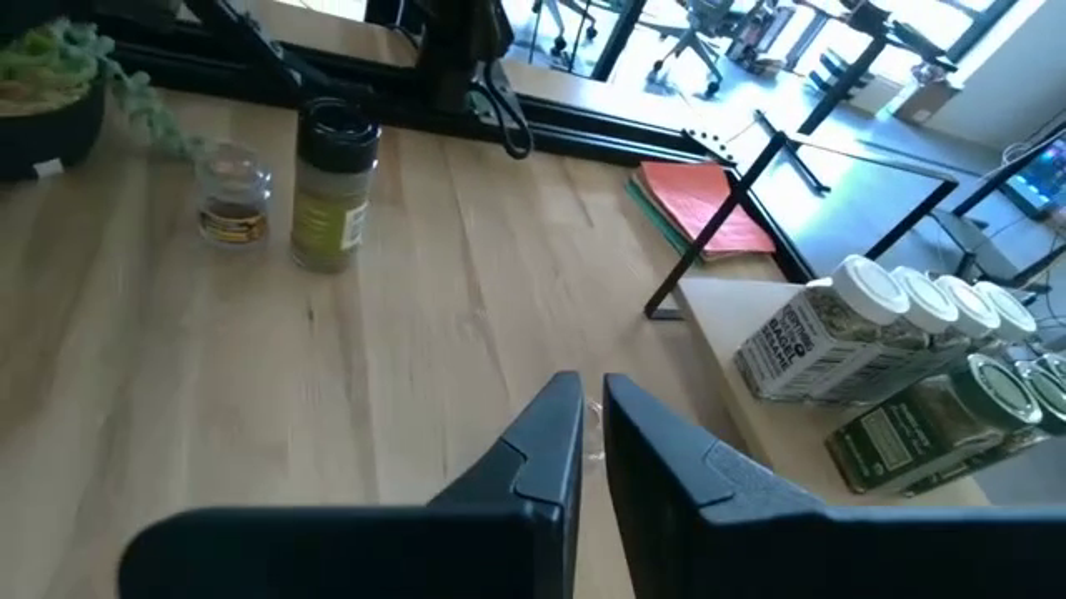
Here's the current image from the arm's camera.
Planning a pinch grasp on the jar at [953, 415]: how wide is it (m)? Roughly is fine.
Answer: 0.05m
